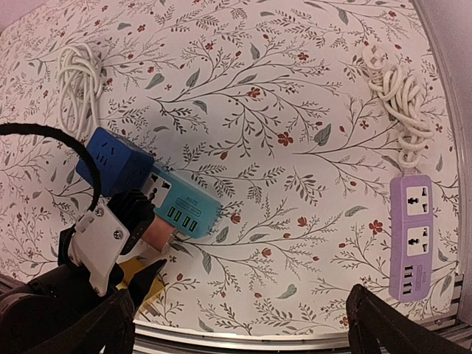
To set a sponge in the same half of the image as the pink plug at pixel <156, 232>, should the robot put it in the left or right half?
left
Looking at this photo, which side of the pink plug at pixel <156, 232> holds the purple power strip at pixel <413, 236>, right or left?
right
If the image were spun half a turn in its own plane, would the teal block at pixel <181, 209> lie to the right or left of the purple power strip at pixel <413, 236>?
right
